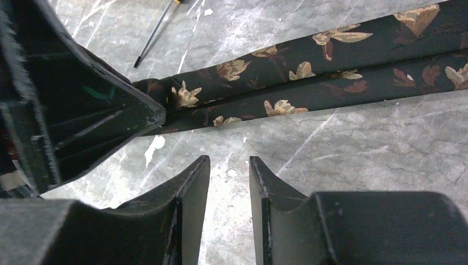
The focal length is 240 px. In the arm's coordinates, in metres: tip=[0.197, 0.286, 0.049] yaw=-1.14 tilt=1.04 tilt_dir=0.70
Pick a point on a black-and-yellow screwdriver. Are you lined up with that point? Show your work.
Black-and-yellow screwdriver: at (161, 17)
Spot straight below the gripper: (253, 160)
Gap right in the picture: about -0.086 m
Gap up in the picture: about 0.134 m
Picture right, in the arm's axes = (cos(yaw), sin(yaw)) = (cos(-1.14), sin(-1.14)) = (0.418, -0.909)
Picture up, in the arm's axes = (-sin(yaw), cos(yaw)) = (0.909, 0.418)
Move = gap right * picture right + gap up * picture up = -0.086 * (0.418, -0.909) + 0.134 * (0.909, 0.418) = (0.086, 0.134) m
Goal = tip + move = (0.197, 0.286) + (0.086, 0.134) = (0.283, 0.420) m
Distance to move = sqrt(0.086^2 + 0.134^2) = 0.159 m
Lined up (within 0.02 m)? 0.159 >= 0.02, so no
